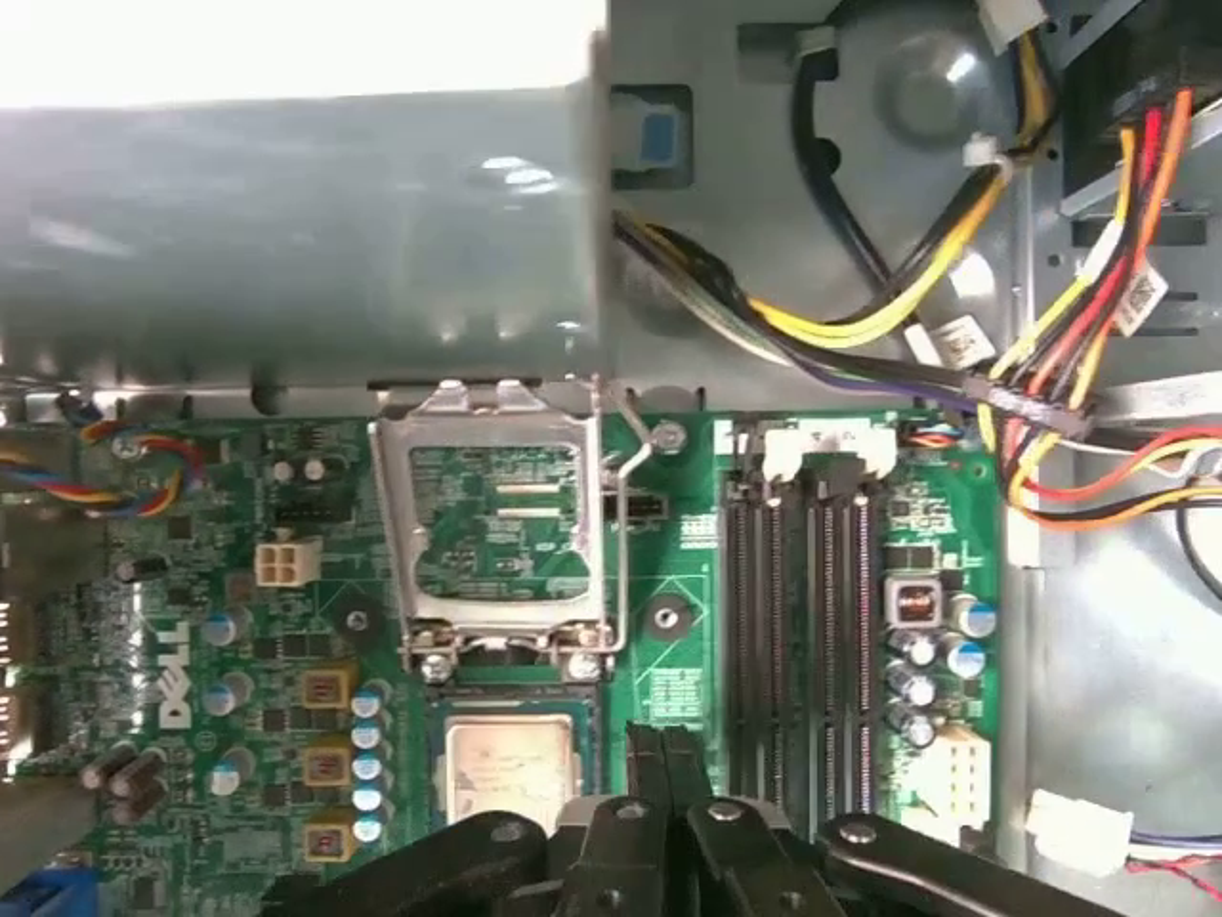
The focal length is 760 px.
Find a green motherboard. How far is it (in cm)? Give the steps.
Pixel: (774, 587)
Edges: (15, 673), (991, 651)
Size in pixels = √((991 − 15)² + (673 − 651)²) = 976 px
Physical size ≈ 23.5 cm
Depth = focal length × physical size / size in pixels = 760 × 23.5 / 976 = 18.3 cm
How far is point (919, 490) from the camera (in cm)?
18.1
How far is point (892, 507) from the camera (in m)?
0.181
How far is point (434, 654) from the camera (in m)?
0.180
